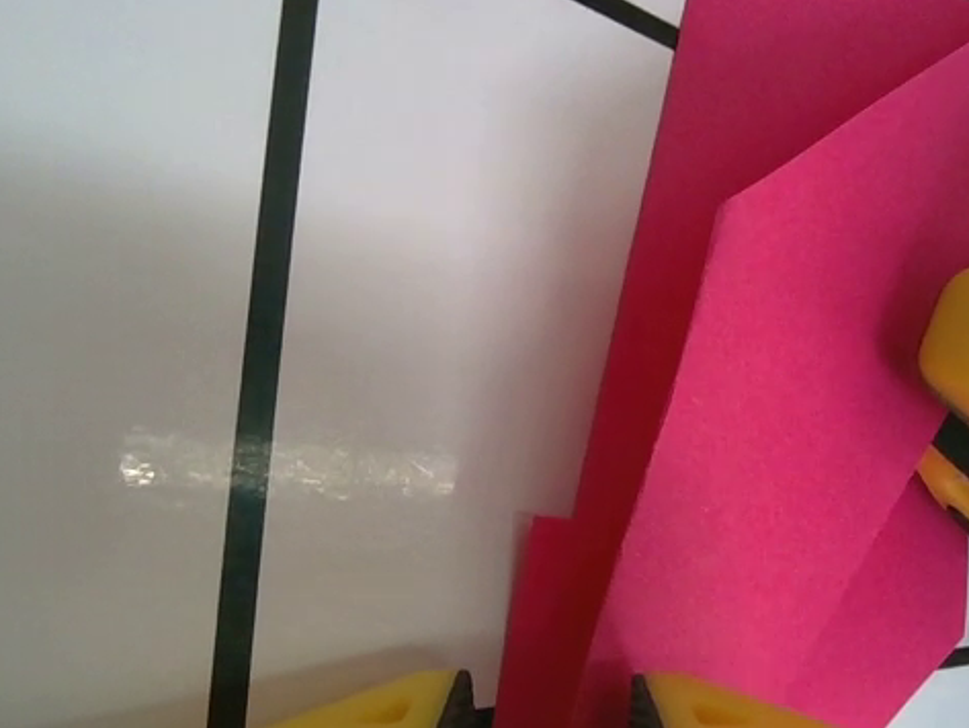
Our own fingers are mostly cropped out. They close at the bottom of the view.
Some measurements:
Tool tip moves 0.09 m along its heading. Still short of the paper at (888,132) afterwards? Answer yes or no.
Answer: no
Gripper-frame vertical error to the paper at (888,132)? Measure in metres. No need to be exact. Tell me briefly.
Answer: Approximately 0.06 m up.
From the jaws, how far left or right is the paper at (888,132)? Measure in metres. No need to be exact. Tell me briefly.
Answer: It comes to 0.04 m right.
